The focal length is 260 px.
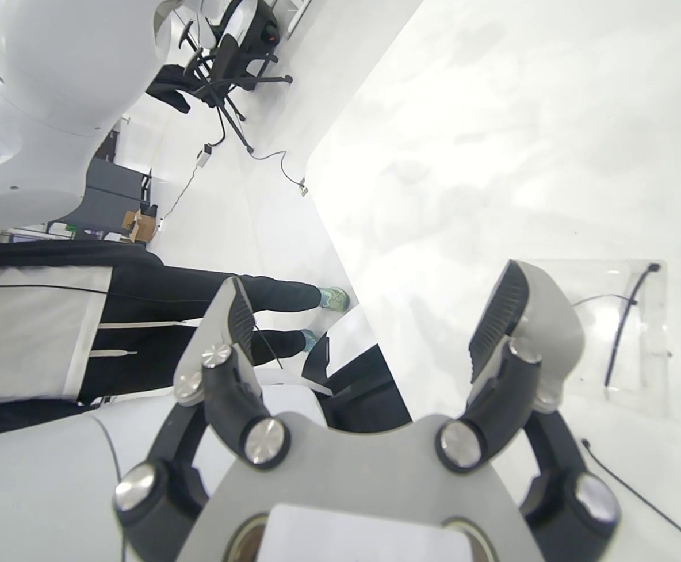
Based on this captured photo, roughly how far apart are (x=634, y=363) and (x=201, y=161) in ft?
12.566

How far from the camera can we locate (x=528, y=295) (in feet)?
0.250

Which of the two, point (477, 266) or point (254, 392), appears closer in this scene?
point (254, 392)

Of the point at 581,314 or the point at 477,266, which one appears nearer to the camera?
the point at 581,314

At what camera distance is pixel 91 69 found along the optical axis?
21.1cm

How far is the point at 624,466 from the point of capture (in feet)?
0.541

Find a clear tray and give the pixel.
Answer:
(654, 392)

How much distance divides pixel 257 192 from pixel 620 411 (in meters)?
2.268

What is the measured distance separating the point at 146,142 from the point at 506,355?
6137 mm

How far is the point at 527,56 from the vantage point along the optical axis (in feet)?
0.732

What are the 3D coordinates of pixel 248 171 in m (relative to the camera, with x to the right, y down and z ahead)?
(-0.800, -0.985, 2.281)

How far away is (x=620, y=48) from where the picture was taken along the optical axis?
0.576 feet

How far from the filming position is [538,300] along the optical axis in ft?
0.246

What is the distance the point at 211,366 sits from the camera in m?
0.083

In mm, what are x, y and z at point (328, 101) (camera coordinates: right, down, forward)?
(-76, -1185, 1601)

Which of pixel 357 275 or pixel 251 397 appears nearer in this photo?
pixel 251 397

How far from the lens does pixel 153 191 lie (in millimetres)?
4550

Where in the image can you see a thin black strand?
(634, 492)

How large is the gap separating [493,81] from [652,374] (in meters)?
0.294
